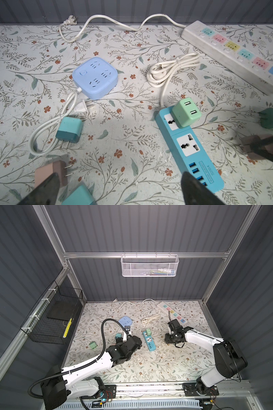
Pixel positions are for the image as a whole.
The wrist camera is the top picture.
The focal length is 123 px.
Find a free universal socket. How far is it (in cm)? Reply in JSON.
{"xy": [187, 145], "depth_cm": 23.7}
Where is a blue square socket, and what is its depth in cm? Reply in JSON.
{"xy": [94, 79], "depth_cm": 30.3}
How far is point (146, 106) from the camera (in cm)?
30.7
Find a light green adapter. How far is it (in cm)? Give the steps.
Position in the image: (186, 112)
Endpoints: (174, 120), (196, 105)
Apparent size = √((196 - 174)² + (120 - 105)²) = 27 px
Real size ≈ 4.9 cm
Distance from the camera = focal length · real size / apparent size = 123 · 4.9 / 27 = 22.3 cm
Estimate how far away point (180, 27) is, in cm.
46.0
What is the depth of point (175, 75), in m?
0.355
